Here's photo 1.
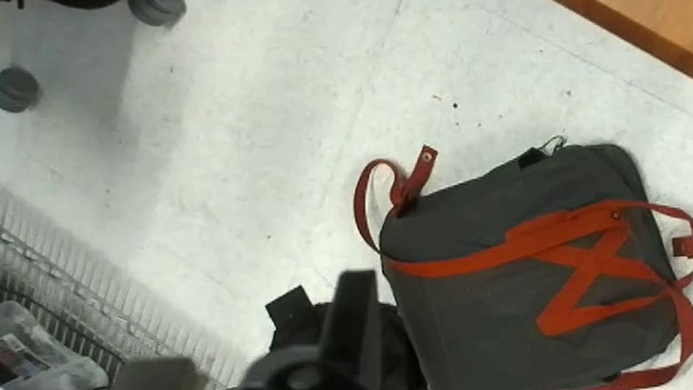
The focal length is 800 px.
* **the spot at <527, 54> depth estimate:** 39.1 in
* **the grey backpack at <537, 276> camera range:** 37.3 in
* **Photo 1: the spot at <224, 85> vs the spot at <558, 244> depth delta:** 12.5 in
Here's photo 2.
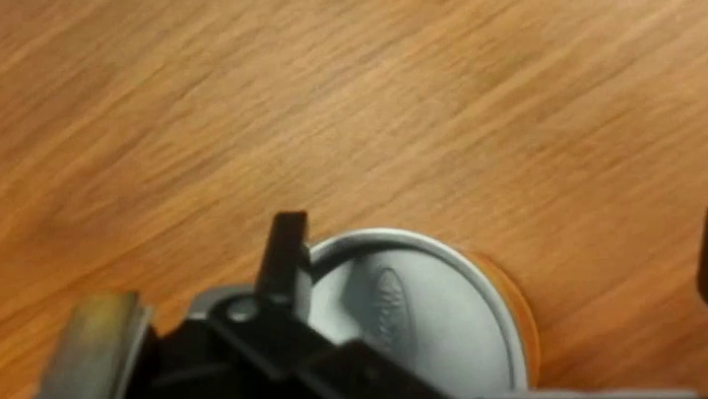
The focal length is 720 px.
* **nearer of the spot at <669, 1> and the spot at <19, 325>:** The spot at <669, 1>
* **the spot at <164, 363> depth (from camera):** 4.4 in
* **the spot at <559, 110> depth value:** 8.5 in
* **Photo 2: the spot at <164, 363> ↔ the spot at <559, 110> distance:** 5.8 in
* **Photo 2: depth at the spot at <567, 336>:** 8.2 in
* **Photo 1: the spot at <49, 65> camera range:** 56.1 in
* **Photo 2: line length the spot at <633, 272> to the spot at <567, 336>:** 1.0 in
